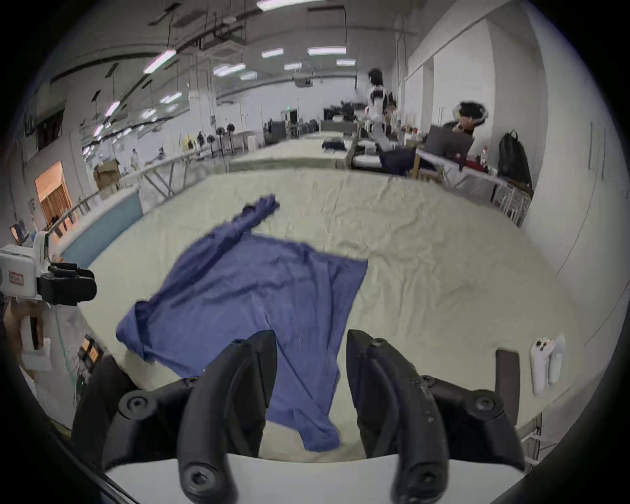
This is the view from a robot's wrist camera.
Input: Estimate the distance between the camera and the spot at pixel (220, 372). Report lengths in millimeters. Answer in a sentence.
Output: The distance between the lens and the spot at pixel (220, 372) is 60 millimetres.
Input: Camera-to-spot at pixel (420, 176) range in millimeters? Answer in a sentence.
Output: The spot at pixel (420, 176) has a depth from the camera of 1338 millimetres.
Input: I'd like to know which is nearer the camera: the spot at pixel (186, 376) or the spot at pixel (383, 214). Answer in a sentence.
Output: Between the spot at pixel (186, 376) and the spot at pixel (383, 214), the one more in the foreground is the spot at pixel (186, 376).
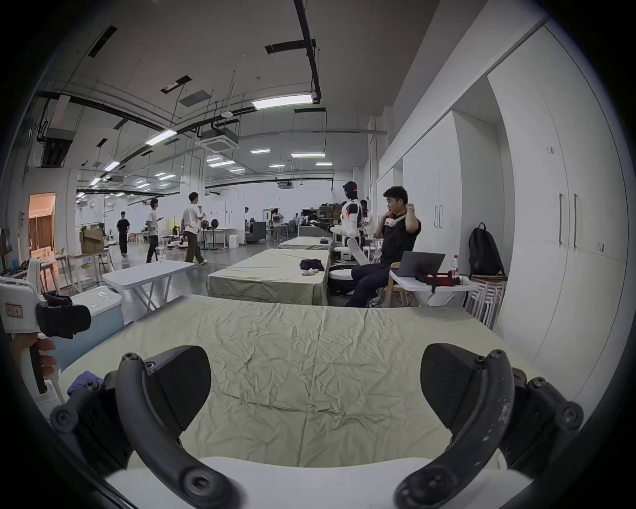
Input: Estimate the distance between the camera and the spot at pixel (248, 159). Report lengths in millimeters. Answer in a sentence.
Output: The distance between the lens and the spot at pixel (248, 159) is 7558 millimetres.
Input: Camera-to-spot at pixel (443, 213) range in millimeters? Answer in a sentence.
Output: The spot at pixel (443, 213) has a depth from the camera of 1798 millimetres.
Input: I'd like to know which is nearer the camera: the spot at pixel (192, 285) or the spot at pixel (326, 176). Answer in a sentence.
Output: Between the spot at pixel (192, 285) and the spot at pixel (326, 176), the one more in the foreground is the spot at pixel (192, 285).
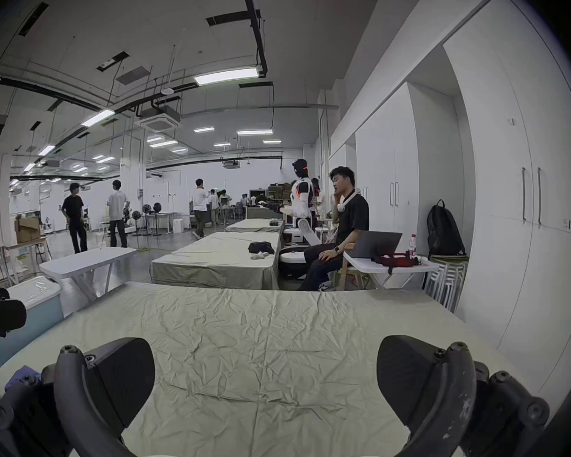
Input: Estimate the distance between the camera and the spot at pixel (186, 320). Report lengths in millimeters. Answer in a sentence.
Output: The distance between the lens and the spot at pixel (186, 320) is 736 millimetres.
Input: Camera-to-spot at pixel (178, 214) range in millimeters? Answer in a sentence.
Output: The spot at pixel (178, 214) has a depth from the camera of 6621 millimetres.
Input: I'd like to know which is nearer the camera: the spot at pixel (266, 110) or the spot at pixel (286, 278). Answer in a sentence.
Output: Between the spot at pixel (266, 110) and the spot at pixel (286, 278), the one more in the foreground is the spot at pixel (286, 278).
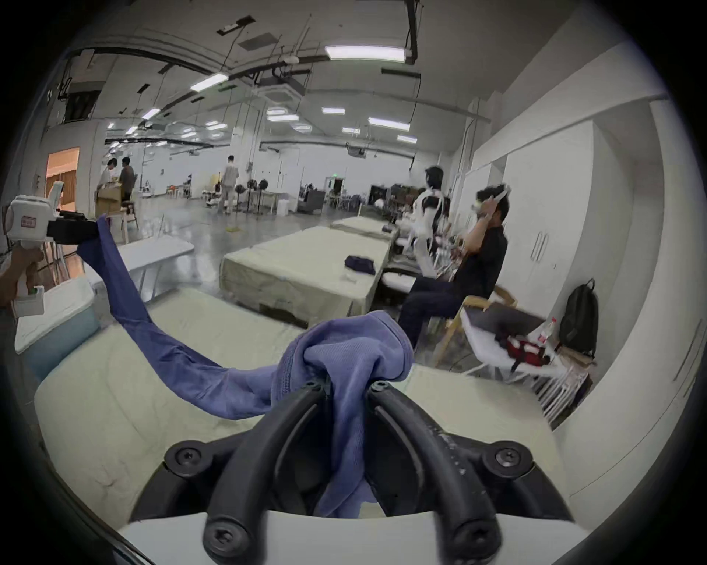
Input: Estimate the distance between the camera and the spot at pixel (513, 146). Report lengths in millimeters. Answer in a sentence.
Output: The distance between the lens and the spot at pixel (513, 146) is 1870 millimetres.
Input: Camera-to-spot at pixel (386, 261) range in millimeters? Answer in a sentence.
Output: The spot at pixel (386, 261) has a depth from the camera of 2606 millimetres.
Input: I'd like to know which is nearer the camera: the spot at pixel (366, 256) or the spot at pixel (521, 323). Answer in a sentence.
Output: Between the spot at pixel (366, 256) and the spot at pixel (521, 323), the one more in the foreground is the spot at pixel (521, 323).
